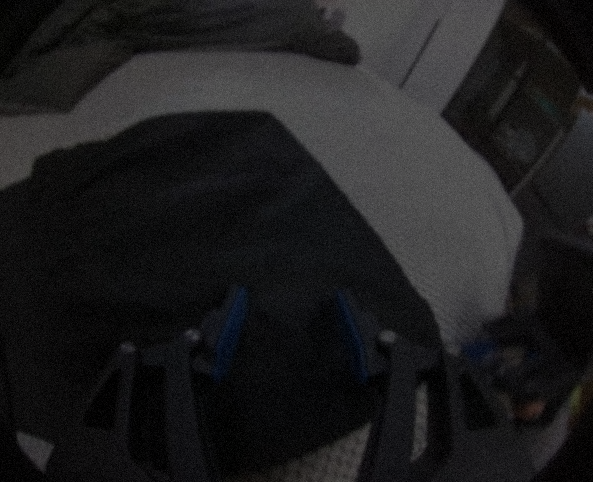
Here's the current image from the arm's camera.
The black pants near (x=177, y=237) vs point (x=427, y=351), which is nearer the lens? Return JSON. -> {"answer": "point (x=427, y=351)"}
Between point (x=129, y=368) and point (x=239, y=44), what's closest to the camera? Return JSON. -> {"answer": "point (x=129, y=368)"}
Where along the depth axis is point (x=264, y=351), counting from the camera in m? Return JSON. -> {"answer_m": 0.117}
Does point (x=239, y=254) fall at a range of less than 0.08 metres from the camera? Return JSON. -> {"answer": false}
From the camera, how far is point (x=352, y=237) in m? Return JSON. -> {"answer_m": 0.186}
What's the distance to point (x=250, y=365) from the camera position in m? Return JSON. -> {"answer_m": 0.111}
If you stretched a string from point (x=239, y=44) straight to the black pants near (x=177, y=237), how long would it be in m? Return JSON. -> {"answer_m": 0.897}
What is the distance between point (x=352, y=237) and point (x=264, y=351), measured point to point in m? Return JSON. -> {"answer_m": 0.115}
